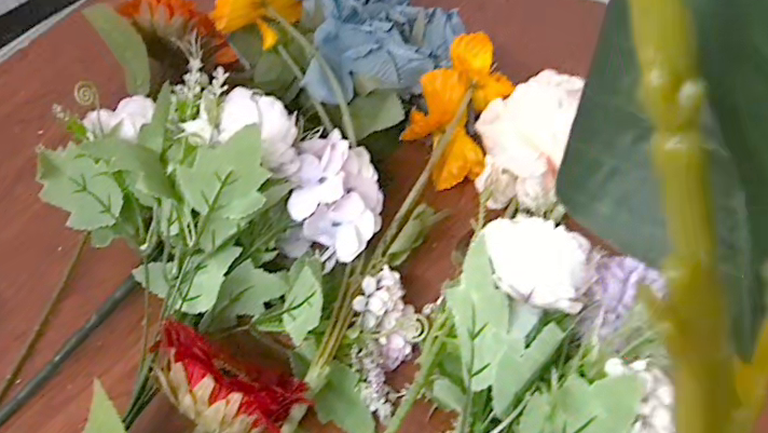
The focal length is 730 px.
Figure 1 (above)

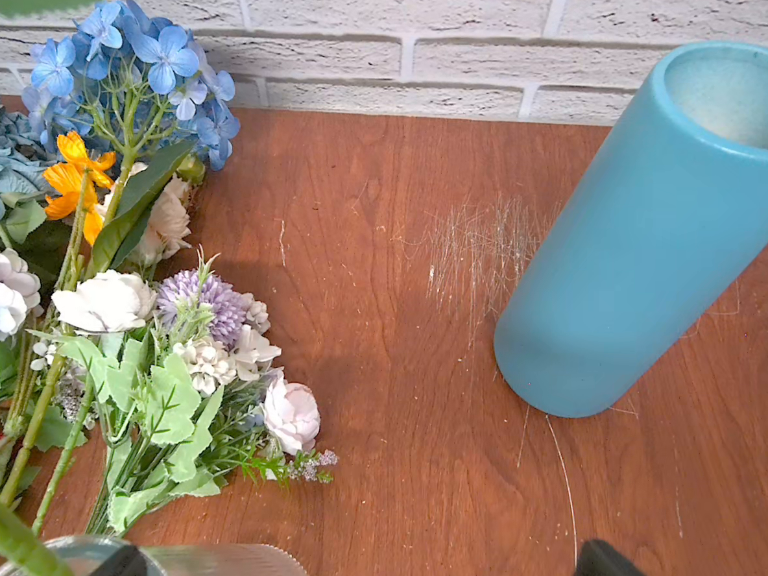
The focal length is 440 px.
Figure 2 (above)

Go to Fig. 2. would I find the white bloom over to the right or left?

left

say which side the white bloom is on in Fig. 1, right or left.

right

